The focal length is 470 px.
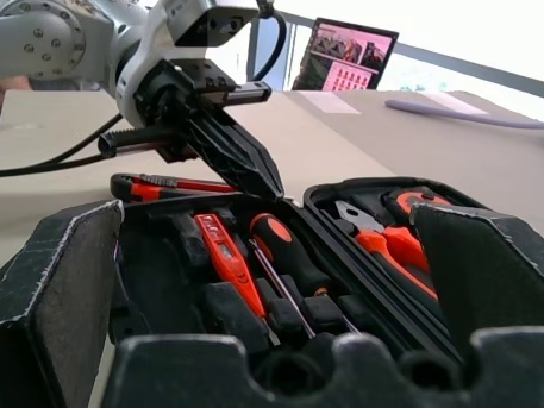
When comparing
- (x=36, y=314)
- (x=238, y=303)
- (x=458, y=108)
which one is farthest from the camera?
(x=458, y=108)

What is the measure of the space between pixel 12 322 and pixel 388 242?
280 millimetres

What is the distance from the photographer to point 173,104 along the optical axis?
28.5 centimetres

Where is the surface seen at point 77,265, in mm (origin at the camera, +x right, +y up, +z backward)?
(-31, -10, -72)

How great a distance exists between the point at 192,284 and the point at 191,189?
0.093 m

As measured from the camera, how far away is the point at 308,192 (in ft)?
1.191

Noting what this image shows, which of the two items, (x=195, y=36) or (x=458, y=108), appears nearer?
(x=195, y=36)

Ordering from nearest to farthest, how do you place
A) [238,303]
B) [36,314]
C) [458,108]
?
[36,314] < [238,303] < [458,108]

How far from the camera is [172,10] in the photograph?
26.0 centimetres

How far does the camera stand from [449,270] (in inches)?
3.59

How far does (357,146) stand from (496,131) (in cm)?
32.0

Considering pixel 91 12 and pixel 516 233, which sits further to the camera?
pixel 91 12

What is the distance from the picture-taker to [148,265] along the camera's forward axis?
282 mm

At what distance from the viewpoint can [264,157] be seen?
295 millimetres

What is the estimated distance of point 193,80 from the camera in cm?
28.0

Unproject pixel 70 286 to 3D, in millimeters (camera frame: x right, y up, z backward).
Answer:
(-30, -12, -68)

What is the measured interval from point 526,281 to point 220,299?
189 mm

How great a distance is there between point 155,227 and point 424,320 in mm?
170

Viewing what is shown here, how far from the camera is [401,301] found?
0.259m

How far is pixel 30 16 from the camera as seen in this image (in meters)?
0.271

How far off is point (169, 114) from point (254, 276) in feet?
0.369

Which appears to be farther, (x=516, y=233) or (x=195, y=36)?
(x=195, y=36)

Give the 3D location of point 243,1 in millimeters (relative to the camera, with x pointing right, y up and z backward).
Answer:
(-16, 110, -253)
